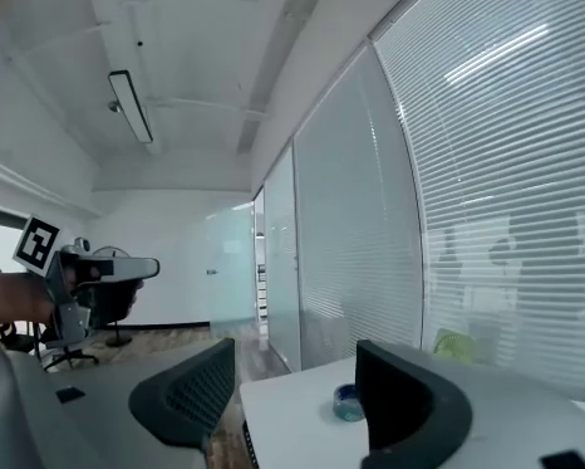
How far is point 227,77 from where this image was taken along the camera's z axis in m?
1.78

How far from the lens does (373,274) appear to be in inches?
30.92

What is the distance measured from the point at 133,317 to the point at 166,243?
124.9 cm

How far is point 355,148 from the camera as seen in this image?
0.89 m

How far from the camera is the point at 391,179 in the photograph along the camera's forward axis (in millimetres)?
702

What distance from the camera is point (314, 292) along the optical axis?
1257 mm

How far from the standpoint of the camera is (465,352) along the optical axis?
34.0 centimetres

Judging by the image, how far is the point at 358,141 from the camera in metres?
0.87

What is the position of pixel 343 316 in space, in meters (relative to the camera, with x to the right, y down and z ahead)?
(0.277, 0.448, 0.964)

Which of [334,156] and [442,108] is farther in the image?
[334,156]

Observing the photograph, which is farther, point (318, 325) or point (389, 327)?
point (318, 325)

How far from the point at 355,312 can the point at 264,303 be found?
7.768 feet

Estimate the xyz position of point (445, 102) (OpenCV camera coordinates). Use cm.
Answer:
(49.3, -44.4, 44.6)

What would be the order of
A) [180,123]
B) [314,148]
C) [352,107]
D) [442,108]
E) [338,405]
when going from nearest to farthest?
[338,405]
[442,108]
[352,107]
[314,148]
[180,123]

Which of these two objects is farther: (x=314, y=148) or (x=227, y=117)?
(x=227, y=117)

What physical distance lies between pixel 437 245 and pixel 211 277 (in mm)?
2880

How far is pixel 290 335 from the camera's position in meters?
1.57

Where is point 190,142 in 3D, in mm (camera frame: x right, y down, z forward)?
(-1706, -1528, 2815)

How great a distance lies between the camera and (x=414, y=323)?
573 millimetres

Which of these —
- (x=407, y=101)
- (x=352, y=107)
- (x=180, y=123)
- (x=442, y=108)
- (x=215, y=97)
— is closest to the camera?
(x=442, y=108)

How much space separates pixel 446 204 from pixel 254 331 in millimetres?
2719

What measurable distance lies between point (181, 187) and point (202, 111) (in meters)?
1.22

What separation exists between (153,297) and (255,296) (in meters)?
1.57
